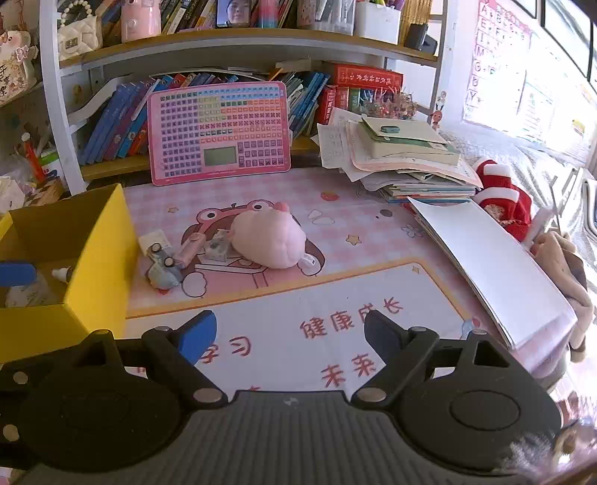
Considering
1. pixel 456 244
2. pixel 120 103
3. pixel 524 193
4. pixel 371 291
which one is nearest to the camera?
pixel 371 291

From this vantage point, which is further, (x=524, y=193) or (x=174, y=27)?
(x=524, y=193)

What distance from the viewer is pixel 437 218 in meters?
0.475

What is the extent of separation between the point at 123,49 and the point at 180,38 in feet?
0.418

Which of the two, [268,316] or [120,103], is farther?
[120,103]

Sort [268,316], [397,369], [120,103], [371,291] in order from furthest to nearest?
[120,103] → [371,291] → [268,316] → [397,369]

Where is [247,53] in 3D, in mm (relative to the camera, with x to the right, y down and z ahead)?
(-115, -555, 648)

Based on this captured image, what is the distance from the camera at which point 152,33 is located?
0.383 metres

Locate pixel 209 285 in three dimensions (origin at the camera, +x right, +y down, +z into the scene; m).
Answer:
(-0.103, 0.049, 0.359)

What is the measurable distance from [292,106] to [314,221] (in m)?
0.350

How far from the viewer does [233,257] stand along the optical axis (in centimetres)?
40.1

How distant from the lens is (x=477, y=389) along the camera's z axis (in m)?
0.049

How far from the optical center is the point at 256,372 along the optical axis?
0.270m

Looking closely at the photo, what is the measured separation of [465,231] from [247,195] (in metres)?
0.439

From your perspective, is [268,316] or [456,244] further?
[456,244]

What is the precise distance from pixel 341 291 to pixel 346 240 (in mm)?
114

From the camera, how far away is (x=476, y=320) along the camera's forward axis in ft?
1.055

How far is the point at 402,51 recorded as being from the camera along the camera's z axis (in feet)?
1.692

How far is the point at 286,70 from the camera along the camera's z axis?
60.0 centimetres

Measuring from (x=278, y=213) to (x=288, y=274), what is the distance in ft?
0.291

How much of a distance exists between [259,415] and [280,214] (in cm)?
30.4

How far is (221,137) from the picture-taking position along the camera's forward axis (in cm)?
56.8

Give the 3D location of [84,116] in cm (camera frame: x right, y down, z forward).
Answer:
(-46.8, -30.4, 46.1)
